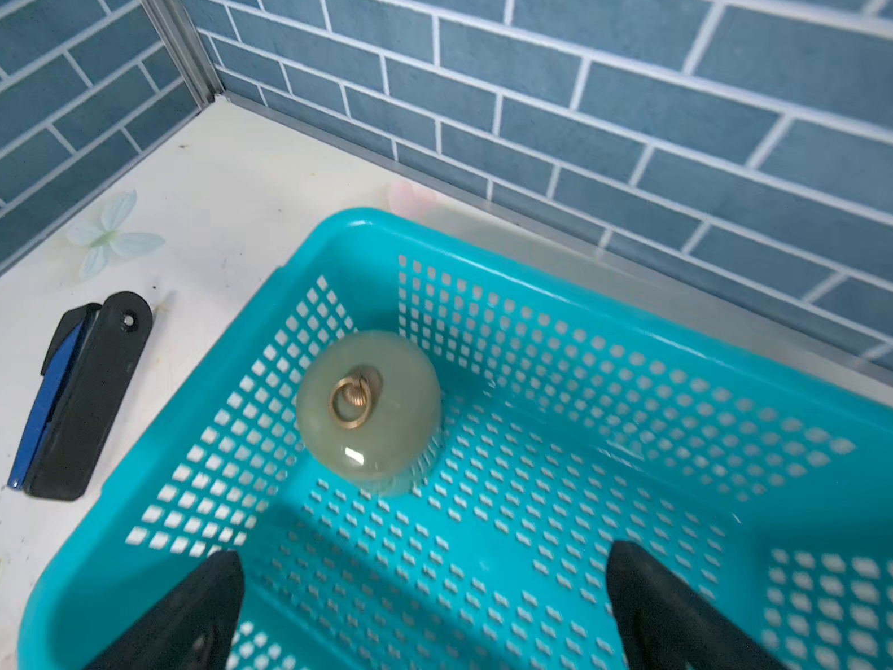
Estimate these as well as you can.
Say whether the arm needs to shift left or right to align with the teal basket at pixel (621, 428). right
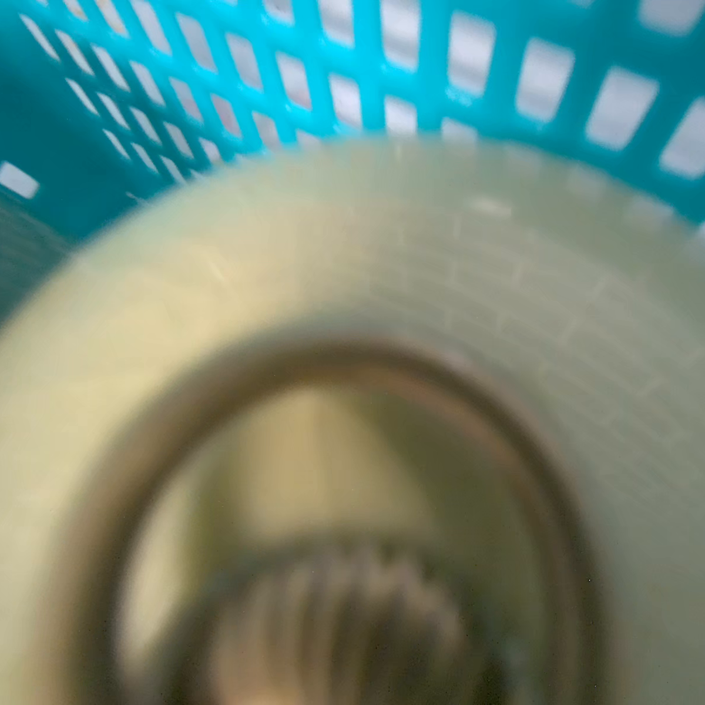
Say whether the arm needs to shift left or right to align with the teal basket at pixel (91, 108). left
